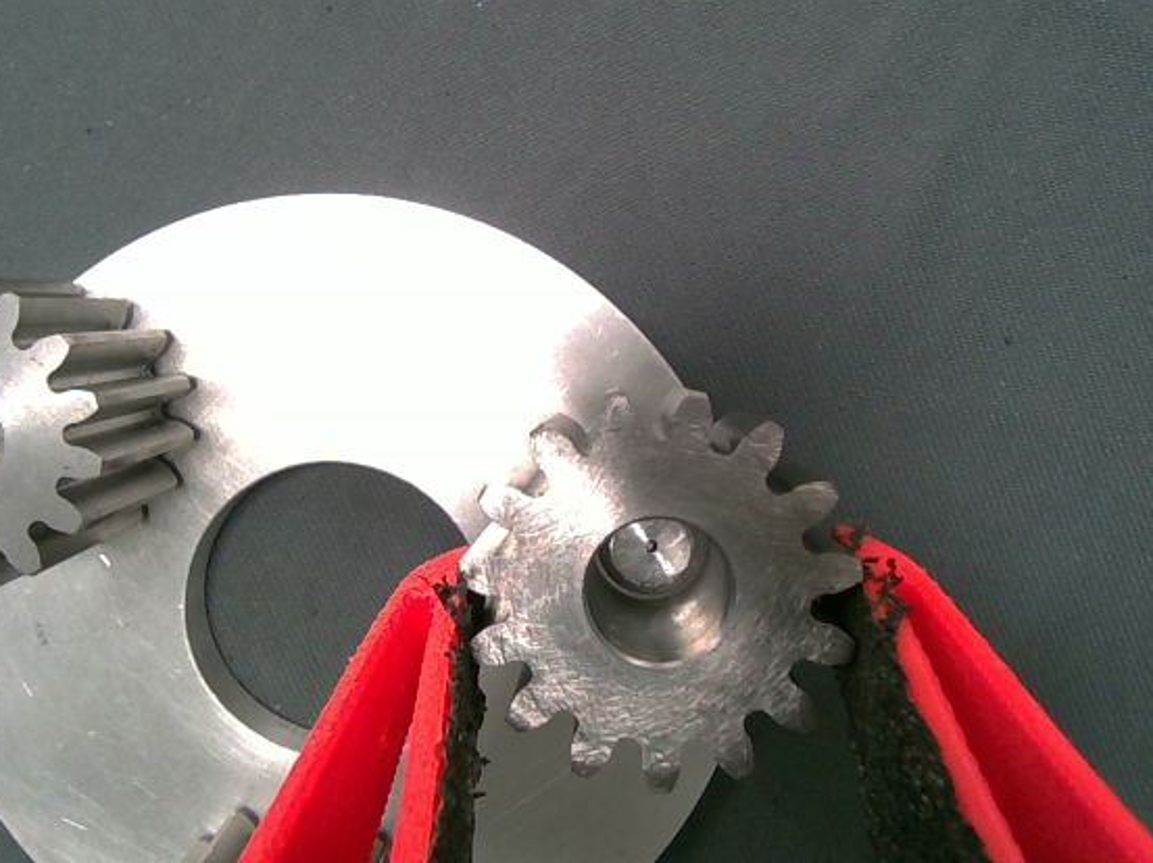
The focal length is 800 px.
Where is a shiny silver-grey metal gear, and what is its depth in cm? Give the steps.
Pixel: (661, 670)
Edges: (490, 611), (858, 563)
Span in the image = sqrt((858 - 490)^2 + (611 - 563)^2) = 371 px
True span ≈ 3.7 cm
Distance = focal length * true span / span in the image = 800 * 3.7 / 371 = 8.0 cm
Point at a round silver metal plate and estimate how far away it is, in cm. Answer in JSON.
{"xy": [393, 336], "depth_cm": 13.2}
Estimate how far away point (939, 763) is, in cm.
6.5
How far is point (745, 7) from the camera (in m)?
0.136
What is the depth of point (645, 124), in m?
0.137
